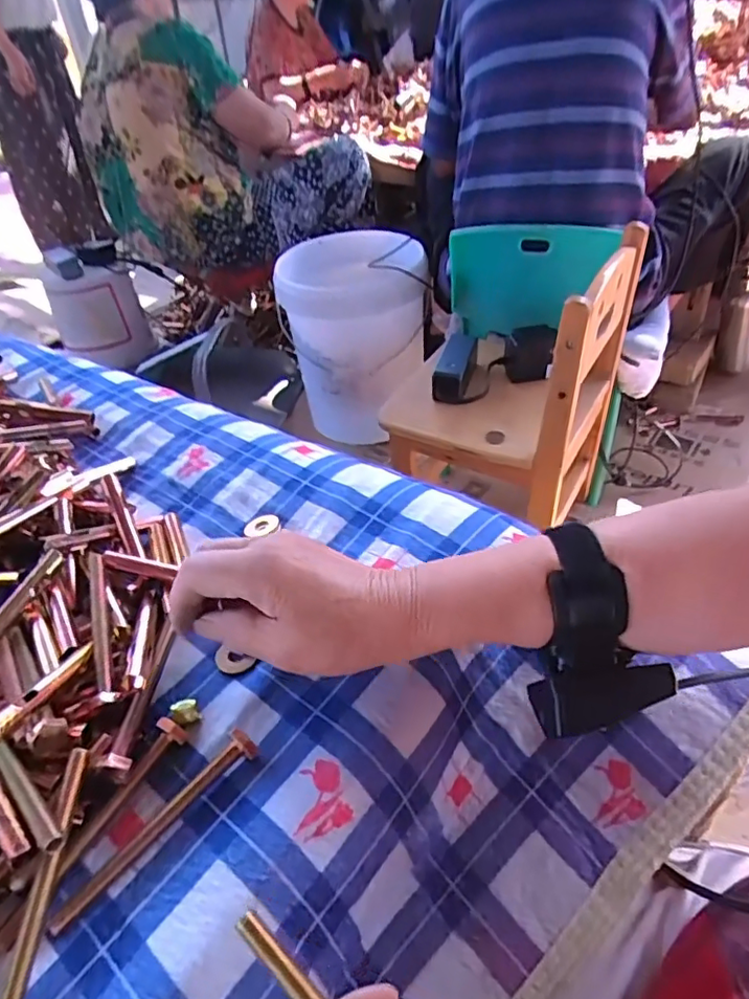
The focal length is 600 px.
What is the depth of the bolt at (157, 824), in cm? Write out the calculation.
Endpoints: (249, 739), (54, 937)
Real size ≈ 12.5 cm
Size in the image = √((249 - 54)² + (937 - 739)²) = 278 px
Depth = focal length · real size / size in the image = 600 · 12.5 / 278 = 27.0 cm
